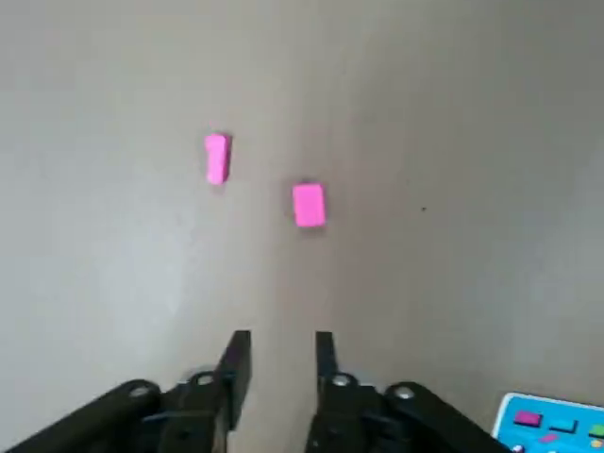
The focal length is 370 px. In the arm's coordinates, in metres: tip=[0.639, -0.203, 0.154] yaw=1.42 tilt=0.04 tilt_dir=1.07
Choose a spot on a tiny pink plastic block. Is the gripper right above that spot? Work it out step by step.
Tiny pink plastic block: at (309, 200)
Where the gripper would land: (290, 265)
Gap right in the image ≈ 0.016 m
Gap up in the image ≈ 0.056 m
Image right, in the arm's axes = (cos(yaw), sin(yaw)) = (cos(1.42), sin(1.42)) = (0.150, 0.989)
Image up, in the arm's axes = (-sin(yaw), cos(yaw)) = (-0.989, 0.150)
Move = gap right × image right + gap up × image up = 0.016 × (0.150, 0.989) + 0.056 × (-0.989, 0.150) = (-0.053, 0.024) m
New position = tip + move = (0.639, -0.203) + (-0.053, 0.024) = (0.586, -0.179) m
Distance to move = √((-0.053)² + 0.024²) = 0.058 m
Lined up (within 0.02 m)? 0.058 ≥ 0.02, so no
